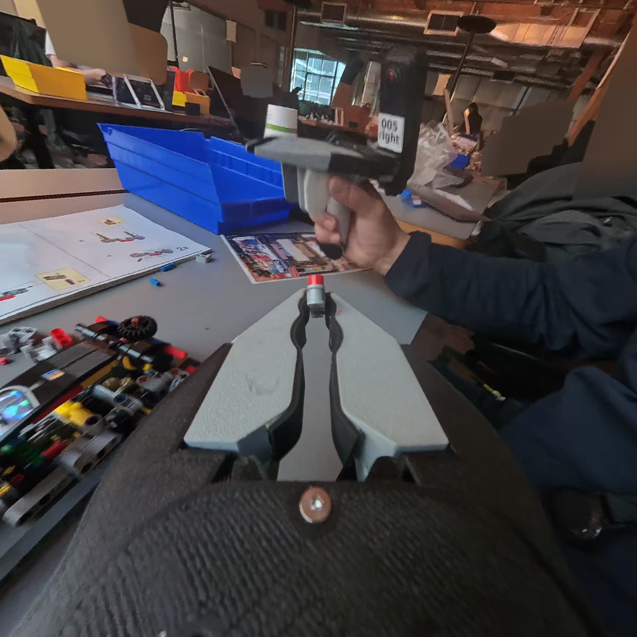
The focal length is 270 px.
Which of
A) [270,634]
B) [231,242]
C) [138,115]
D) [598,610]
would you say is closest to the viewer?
[270,634]

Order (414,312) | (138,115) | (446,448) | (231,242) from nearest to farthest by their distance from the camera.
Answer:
1. (446,448)
2. (414,312)
3. (231,242)
4. (138,115)

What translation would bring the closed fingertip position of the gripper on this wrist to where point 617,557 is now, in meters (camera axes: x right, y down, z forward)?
(0.181, 0.160, 0.010)

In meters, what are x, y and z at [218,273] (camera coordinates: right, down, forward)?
(-0.128, -0.058, 0.342)

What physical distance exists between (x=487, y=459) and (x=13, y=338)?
303 mm

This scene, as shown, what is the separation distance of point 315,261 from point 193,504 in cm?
39.6

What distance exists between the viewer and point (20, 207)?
1.248ft

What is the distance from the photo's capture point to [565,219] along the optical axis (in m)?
0.731

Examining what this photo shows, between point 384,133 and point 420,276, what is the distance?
16.6cm

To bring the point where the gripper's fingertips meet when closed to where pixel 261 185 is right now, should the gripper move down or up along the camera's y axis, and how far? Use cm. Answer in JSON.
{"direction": "up", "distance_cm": 26.9}

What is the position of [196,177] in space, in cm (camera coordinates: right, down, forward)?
(-17.7, -20.4, 38.8)

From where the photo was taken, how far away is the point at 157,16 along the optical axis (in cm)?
137.7

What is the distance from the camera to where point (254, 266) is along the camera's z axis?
14.69 inches

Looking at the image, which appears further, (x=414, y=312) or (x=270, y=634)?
(x=414, y=312)

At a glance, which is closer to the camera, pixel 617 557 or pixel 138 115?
pixel 617 557

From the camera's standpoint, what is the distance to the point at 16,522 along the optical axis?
0.123m

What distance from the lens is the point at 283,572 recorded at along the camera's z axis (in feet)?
0.138

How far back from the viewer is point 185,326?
10.13 inches

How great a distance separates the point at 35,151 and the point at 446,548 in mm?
2330

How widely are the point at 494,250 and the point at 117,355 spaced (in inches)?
39.43

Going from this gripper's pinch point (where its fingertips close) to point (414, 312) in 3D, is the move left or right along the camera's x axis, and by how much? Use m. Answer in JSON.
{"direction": "right", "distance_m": 0.129}

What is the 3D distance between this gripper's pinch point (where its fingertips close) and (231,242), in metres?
0.321

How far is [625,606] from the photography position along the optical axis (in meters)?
0.151

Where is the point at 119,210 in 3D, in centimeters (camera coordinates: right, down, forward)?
(-31.4, -17.1, 42.2)

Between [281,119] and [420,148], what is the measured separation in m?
0.392

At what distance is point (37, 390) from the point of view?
125 mm

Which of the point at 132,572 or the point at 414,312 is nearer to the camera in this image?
the point at 132,572
